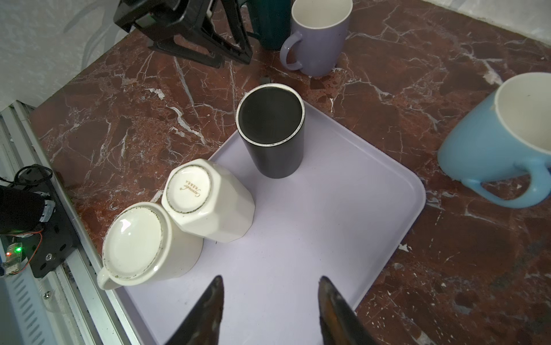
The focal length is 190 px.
**Question:** Suppose the image is mirrored across its vertical midline. Is the blue mug at pixel (496, 146) then right or left of centre?
**Answer:** left

**Question:** From the camera's angle, does the wide lilac mug at pixel (320, 18) head right if it's pushed at the white mug at pixel (148, 252)?
**Answer:** no

**Question:** Towing the wide lilac mug at pixel (320, 18) and the blue mug at pixel (496, 146) away from the lens together, is the wide lilac mug at pixel (320, 18) the trailing one?
**Answer:** no

**Question:** If a box is put right beside the wide lilac mug at pixel (320, 18) on its right-hand side in the picture, is it horizontally closer to the white mug at pixel (148, 252) than the wide lilac mug at pixel (320, 18) is?
**Answer:** no

**Question:** Once the picture is rotated 180 degrees, which would have the smaller top-origin y pixel value, the white mug at pixel (148, 252) or the blue mug at pixel (496, 146)?
**Answer:** the white mug

**Question:** Fill the blank with right or left so the sentence is correct for the camera view: 'The gripper is not to the ___ of the blue mug at pixel (496, 146).'
**Answer:** right

